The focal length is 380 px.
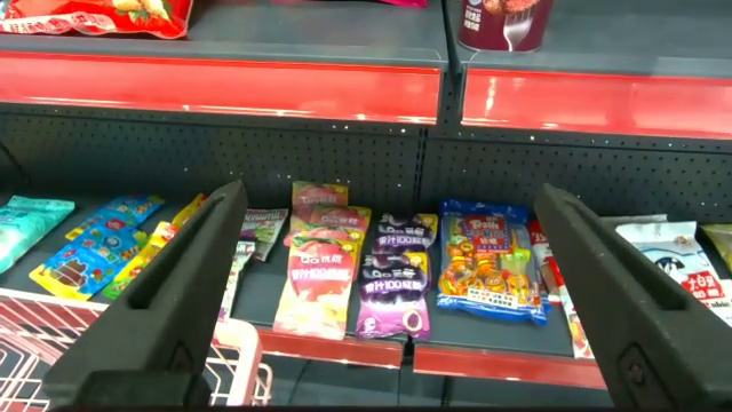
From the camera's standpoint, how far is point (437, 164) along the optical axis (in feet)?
2.22

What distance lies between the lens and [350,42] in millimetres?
292

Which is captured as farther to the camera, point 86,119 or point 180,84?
point 86,119

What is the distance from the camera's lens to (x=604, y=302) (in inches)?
3.58

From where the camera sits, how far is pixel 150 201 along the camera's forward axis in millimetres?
770

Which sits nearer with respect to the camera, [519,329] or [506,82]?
[506,82]

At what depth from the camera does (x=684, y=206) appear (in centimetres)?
68.9

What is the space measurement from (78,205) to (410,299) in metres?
0.73

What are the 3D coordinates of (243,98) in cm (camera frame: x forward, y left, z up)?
(28.5, 9.5, 8.8)

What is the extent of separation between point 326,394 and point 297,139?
60.8cm

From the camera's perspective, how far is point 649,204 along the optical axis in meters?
0.69

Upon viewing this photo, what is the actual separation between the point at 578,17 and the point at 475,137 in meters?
0.29

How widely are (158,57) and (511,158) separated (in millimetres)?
557

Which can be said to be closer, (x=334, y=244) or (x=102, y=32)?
(x=102, y=32)

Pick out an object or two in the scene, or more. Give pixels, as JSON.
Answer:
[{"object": "red-and-white wire cart", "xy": [245, 343]}]

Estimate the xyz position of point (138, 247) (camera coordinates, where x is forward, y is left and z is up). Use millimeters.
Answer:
(687, 424, -64)

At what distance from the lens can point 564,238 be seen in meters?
0.11

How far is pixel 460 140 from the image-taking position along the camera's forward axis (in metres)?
0.64
